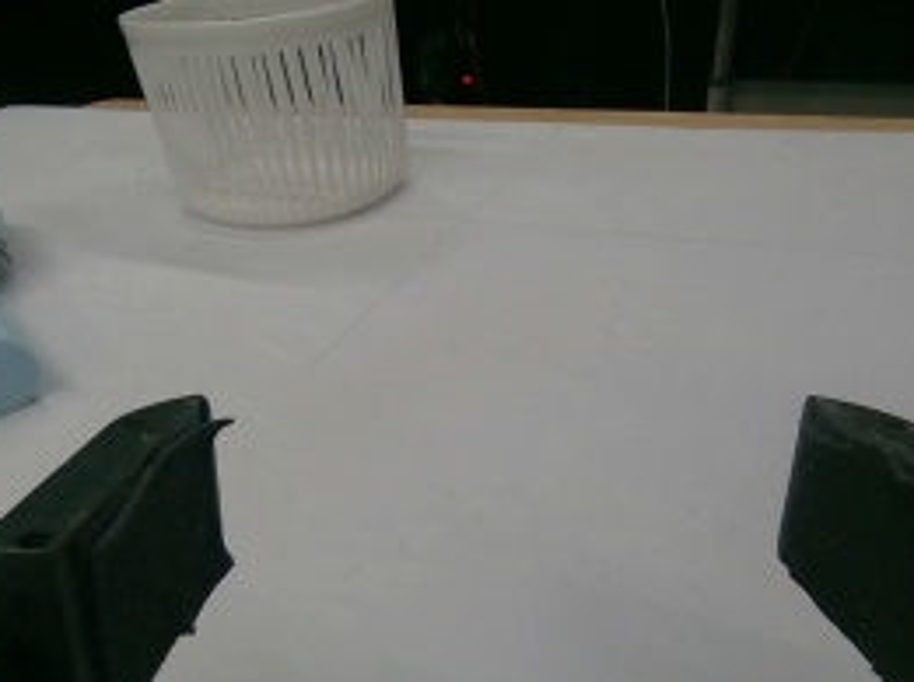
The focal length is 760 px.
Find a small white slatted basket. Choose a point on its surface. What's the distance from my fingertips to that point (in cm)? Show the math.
Where the fingertips would meet: at (499, 463), depth ~ 11.2 cm
Small white slatted basket: at (267, 75), depth ~ 32.5 cm
Ahead = object depth - fingertip depth = 32.5 - 11.2 = 21.3 cm
Right of the fingertips ~ -8.2 cm
Down from the fingertips ~ -15.4 cm
Distance = sqrt(ahead**2 + right**2 + down**2) = sqrt(21.3**2 + (-8.2)**2 + (-15.4)**2) = 27.5 cm
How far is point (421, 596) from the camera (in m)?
0.18
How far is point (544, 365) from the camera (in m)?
0.25
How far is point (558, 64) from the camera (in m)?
1.61
